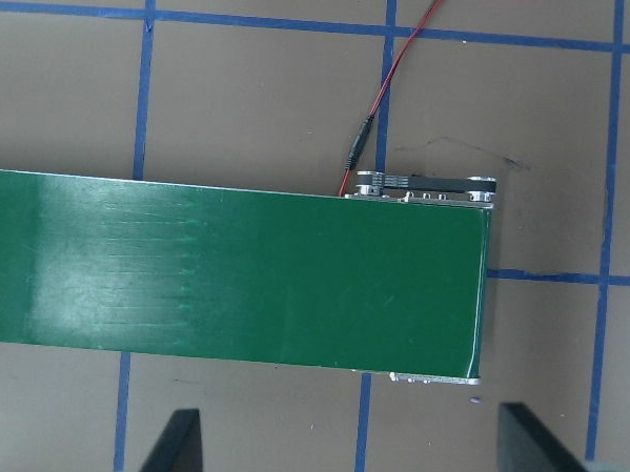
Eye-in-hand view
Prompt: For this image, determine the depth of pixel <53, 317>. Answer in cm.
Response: Looks like 42.5cm.

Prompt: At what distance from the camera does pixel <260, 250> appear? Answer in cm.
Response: I'd say 42.7cm.

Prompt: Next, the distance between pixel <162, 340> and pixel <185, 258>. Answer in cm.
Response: Around 7.5cm.

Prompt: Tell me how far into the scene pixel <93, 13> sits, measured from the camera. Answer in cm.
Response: 48.4cm from the camera.

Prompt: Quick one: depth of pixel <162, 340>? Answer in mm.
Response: 427mm.

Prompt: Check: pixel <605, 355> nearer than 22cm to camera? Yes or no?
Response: no

